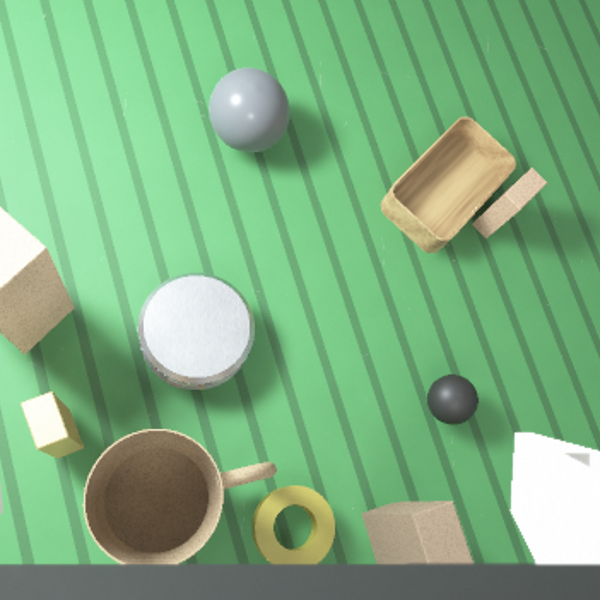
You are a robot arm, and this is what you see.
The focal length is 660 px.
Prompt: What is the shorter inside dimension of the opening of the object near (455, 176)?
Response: around 2.5 in

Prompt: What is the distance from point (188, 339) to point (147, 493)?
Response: around 4.5 in

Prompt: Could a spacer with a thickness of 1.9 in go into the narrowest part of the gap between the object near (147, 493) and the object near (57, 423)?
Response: no

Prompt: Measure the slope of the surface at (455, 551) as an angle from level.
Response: around 0 deg

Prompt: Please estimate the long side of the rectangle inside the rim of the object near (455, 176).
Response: around 4.4 in

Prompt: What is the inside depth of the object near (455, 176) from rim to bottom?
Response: around 1.1 in

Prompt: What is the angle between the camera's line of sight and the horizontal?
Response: around 69 deg

